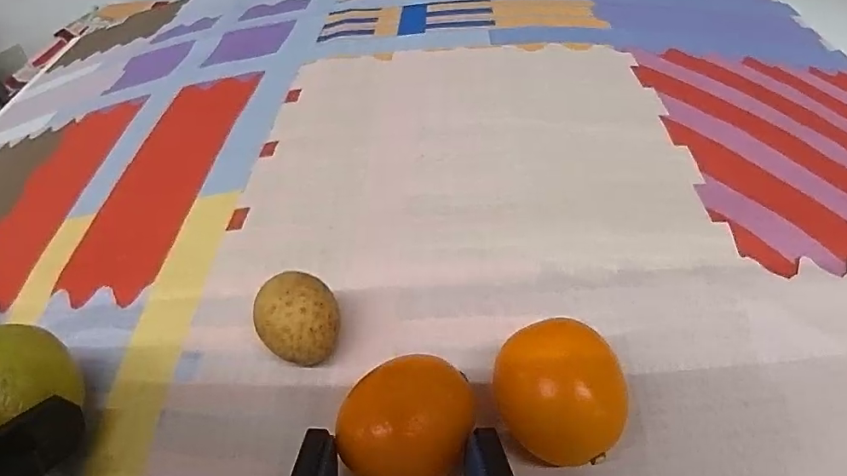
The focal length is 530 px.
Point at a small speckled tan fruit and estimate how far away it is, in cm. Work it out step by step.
Pixel: (299, 318)
Edge pixels: (296, 271), (296, 364)
Apparent size = 364 - 271 = 93 px
Real size ≈ 2.7 cm
Depth = focal length × real size / apparent size = 530 × 2.7 / 93 = 15.4 cm
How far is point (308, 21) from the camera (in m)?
0.342
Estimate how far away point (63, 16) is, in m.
1.267
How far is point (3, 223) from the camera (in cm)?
24.7
